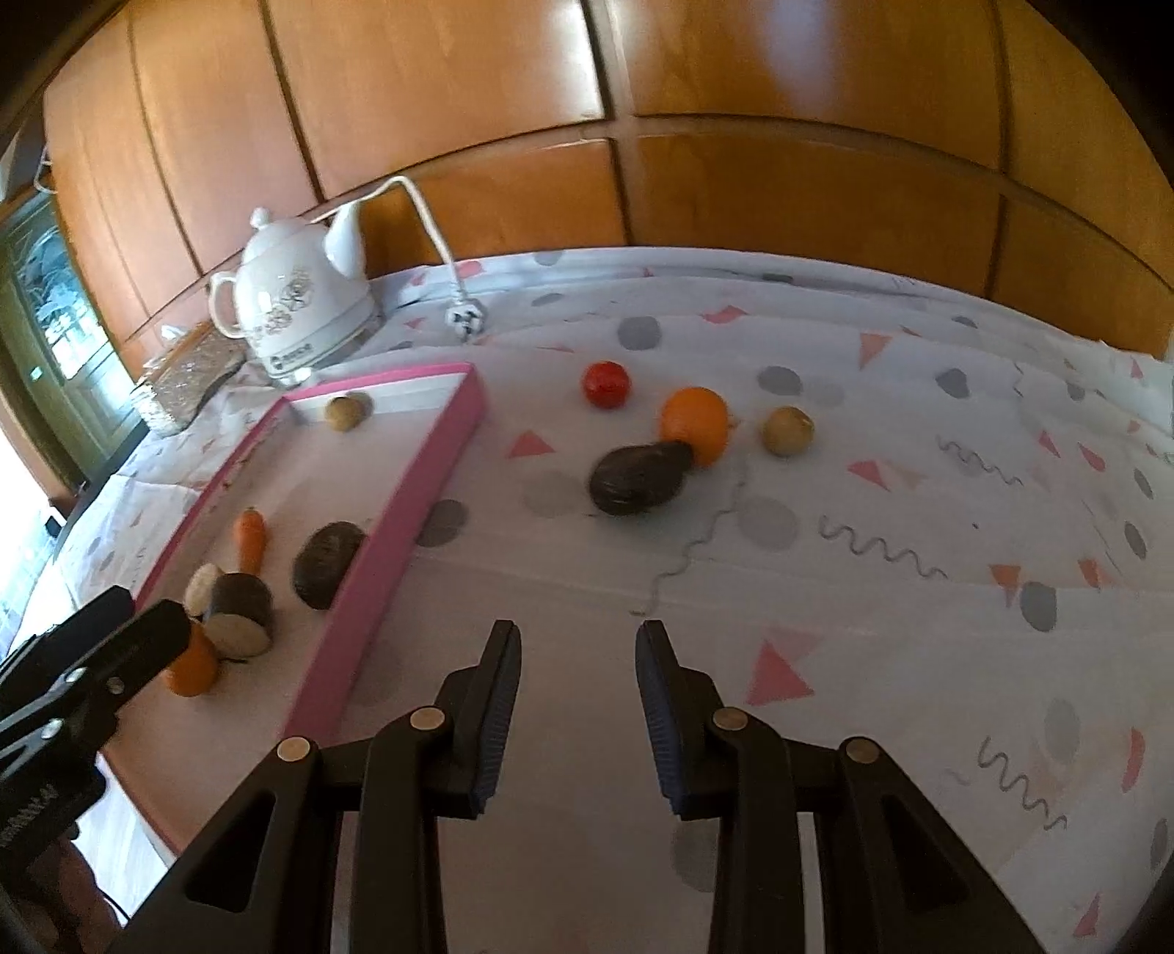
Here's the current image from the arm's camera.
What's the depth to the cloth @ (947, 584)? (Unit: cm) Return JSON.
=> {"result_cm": 14.9}
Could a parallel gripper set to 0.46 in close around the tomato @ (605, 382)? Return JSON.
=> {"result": false}
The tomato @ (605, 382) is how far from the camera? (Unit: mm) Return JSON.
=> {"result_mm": 246}
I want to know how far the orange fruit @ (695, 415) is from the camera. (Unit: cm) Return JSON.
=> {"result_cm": 19.9}
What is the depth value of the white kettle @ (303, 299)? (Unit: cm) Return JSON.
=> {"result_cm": 34.2}
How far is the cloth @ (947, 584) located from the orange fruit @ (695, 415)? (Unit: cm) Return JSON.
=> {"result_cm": 14.4}
